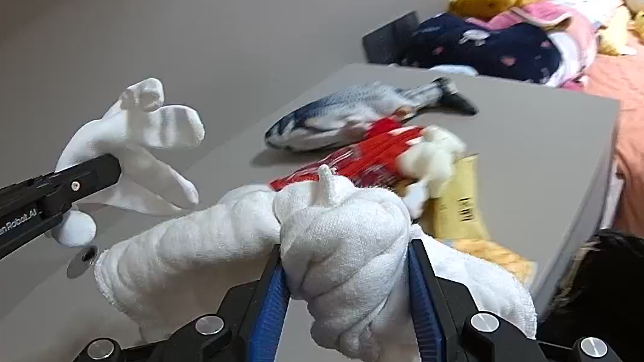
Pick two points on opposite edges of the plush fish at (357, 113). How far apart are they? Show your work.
Actual span ≈ 25.5 cm
Edges: (264, 135), (457, 90)
Span in the image = √((457 - 264)² + (135 - 90)²) = 198 px
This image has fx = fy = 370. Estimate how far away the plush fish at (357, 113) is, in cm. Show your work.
Depth = focal length · actual span / span in the image = 370 · 25.5 / 198 = 47.7 cm
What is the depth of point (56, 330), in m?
0.311
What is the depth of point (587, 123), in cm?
35.7
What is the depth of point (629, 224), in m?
0.674
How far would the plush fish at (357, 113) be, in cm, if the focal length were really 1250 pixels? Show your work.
Depth = focal length · actual span / span in the image = 1250 · 25.5 / 198 = 161.0 cm
